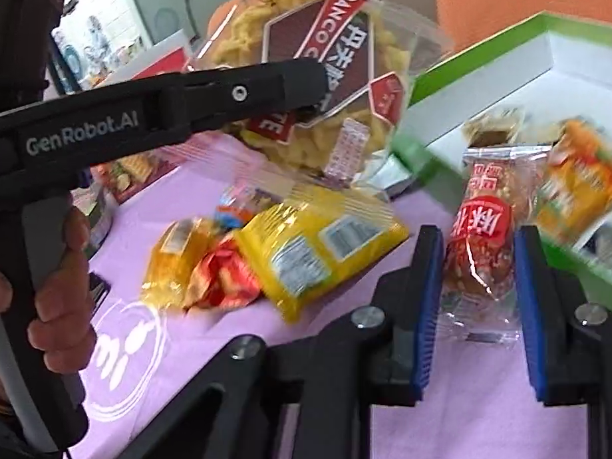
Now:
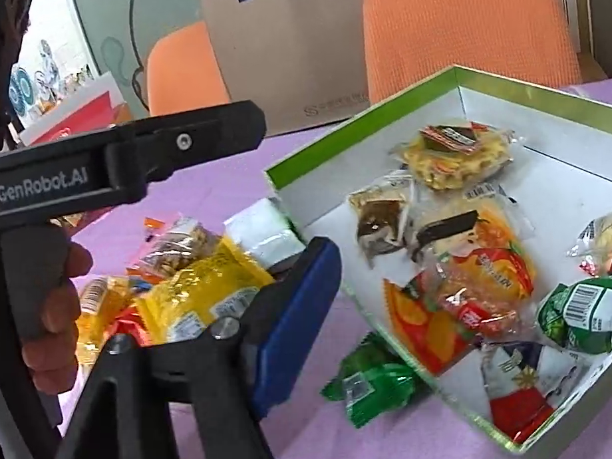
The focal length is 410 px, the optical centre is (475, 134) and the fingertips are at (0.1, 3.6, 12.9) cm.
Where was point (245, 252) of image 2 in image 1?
[350, 181]
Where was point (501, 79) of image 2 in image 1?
[587, 24]
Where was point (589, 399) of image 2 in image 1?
out of view
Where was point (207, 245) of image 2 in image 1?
[306, 179]
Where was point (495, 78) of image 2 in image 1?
[581, 24]
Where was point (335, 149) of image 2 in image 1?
[438, 83]
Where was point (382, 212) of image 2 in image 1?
[491, 139]
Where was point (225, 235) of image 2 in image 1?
[325, 170]
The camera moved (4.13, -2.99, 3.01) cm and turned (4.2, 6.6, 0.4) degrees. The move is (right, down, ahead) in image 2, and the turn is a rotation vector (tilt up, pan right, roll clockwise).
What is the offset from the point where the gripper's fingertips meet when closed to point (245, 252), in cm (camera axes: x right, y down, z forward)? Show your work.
Same point in image 1: (350, 181)
Lens distortion: too large to triangulate
Depth ≈ 27.3 cm
Right of the camera ≈ -17.9 cm
Down from the camera ≈ 9.2 cm
Offset = (right, down, depth) - fingertips = (-17.9, 9.2, 27.3) - (0.1, 3.6, 12.9) = (-18.0, 5.6, 14.4) cm
If I closed now, would that point be between the fingertips? no
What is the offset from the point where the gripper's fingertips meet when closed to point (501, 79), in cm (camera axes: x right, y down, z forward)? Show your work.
Same point in image 1: (587, 24)
Lens distortion: too large to triangulate
Depth ≈ 34.9 cm
Right of the camera = (x - centre x) · depth / focal length = (501 - 475) · 34.9 / 410 = 2.2 cm
Down from the camera = (y - centre y) · depth / focal length = (79 - 134) · 34.9 / 410 = -4.7 cm
Offset = (right, down, depth) - fingertips = (2.2, -4.7, 34.9) - (0.1, 3.6, 12.9) = (2.1, -8.3, 22.0) cm
If I closed now, would that point be between the fingertips? no
